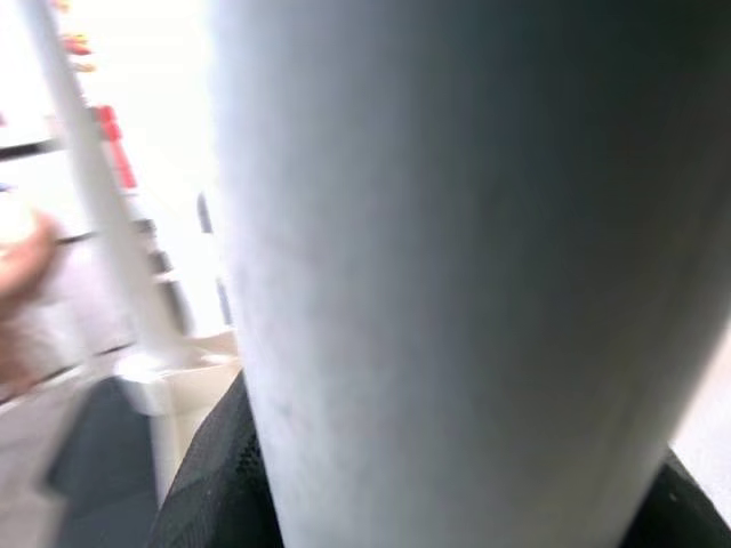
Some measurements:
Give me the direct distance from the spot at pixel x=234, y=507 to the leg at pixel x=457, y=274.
~1.6 inches
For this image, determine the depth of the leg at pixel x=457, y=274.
~2.2 inches
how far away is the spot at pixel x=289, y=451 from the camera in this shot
~2.7 inches
